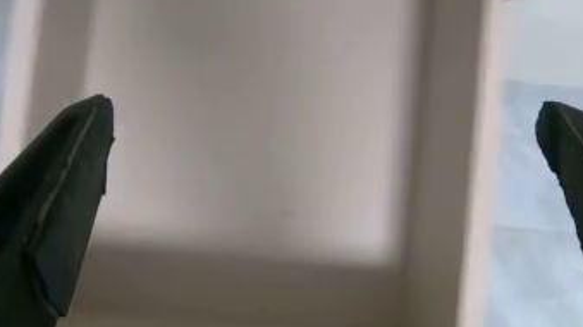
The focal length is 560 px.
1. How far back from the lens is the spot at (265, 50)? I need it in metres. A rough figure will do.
~0.54 metres
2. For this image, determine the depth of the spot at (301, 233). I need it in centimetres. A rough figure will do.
~55 centimetres
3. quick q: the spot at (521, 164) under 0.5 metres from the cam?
No
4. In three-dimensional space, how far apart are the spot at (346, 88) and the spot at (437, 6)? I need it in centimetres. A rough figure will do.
~11 centimetres
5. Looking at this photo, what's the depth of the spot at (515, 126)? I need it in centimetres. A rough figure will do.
~92 centimetres
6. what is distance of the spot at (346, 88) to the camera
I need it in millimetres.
~542 millimetres
